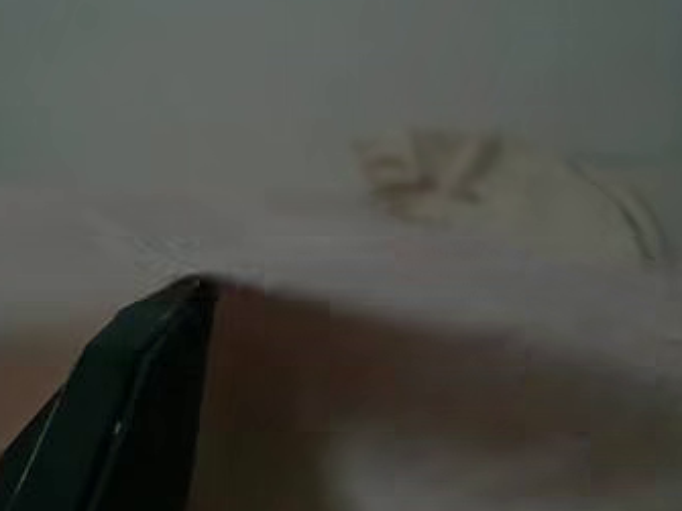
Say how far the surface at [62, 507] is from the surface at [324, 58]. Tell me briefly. About 86.8 centimetres apart.
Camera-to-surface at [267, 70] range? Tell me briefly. 92.3 centimetres from the camera.
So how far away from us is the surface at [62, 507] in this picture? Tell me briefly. 7.3 centimetres.
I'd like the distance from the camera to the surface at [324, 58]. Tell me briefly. Close to 90.7 centimetres.
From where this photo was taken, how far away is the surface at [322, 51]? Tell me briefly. 90.4 centimetres, roughly.
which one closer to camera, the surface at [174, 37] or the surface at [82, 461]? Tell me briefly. The closer one is the surface at [82, 461].
